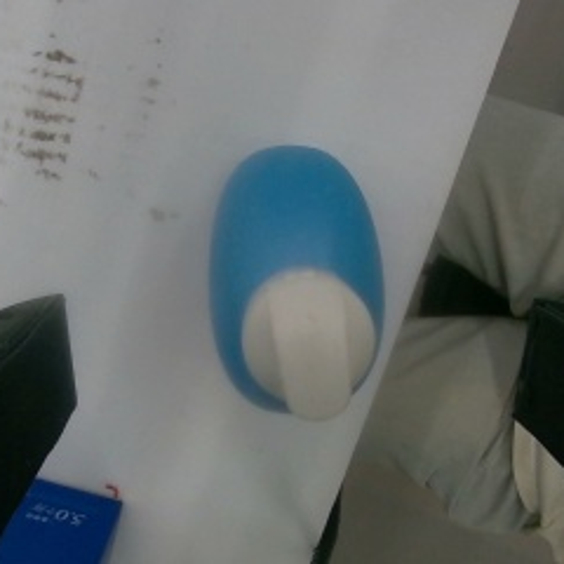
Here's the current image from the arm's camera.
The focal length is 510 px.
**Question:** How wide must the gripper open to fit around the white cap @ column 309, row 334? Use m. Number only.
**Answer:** 0.032

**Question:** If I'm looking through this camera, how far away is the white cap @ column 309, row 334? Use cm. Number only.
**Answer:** 11.7

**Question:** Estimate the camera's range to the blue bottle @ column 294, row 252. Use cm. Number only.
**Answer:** 13.7

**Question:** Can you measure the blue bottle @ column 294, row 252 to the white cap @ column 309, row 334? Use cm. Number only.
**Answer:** 2.8

